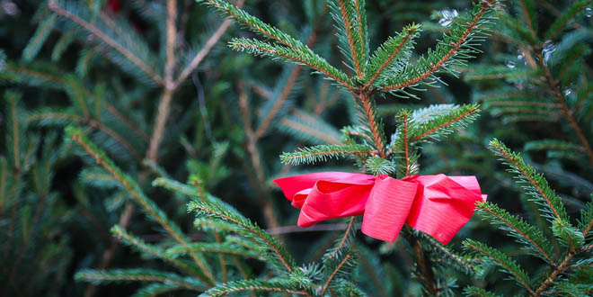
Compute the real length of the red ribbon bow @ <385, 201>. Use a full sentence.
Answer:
Tip to tip, the red ribbon bow @ <385, 201> measures about 0.175 m.
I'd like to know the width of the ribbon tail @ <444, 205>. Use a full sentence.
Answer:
To fit around the ribbon tail @ <444, 205>, the fingers should spread 0.057 m.
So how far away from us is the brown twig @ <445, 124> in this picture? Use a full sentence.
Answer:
The range from the camera to the brown twig @ <445, 124> is 0.451 m.
